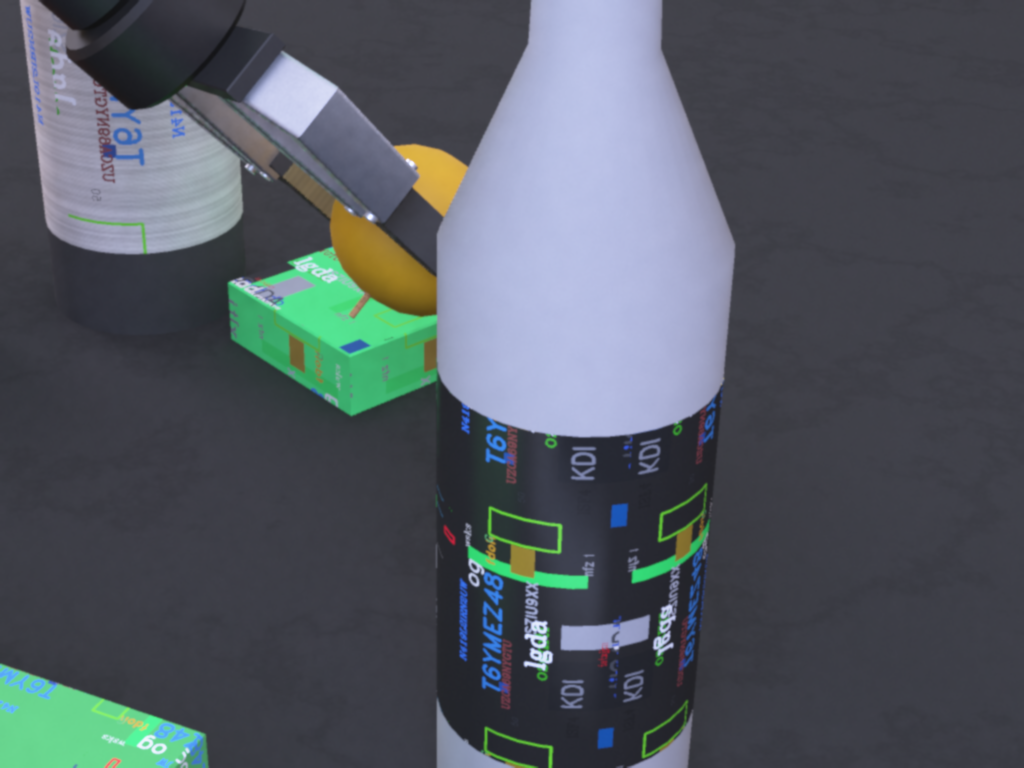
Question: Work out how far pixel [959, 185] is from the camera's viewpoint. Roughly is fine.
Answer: 38 in

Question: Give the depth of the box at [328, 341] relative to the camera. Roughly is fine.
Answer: 29 in

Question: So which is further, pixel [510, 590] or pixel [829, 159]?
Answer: Pixel [829, 159]

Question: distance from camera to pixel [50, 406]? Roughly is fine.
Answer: 29 in

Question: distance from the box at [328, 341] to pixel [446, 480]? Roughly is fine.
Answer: 11 in

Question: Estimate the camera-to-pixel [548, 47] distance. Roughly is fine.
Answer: 17 in

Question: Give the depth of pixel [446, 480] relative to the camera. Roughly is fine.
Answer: 19 in

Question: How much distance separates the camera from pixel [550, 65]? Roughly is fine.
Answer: 17 in

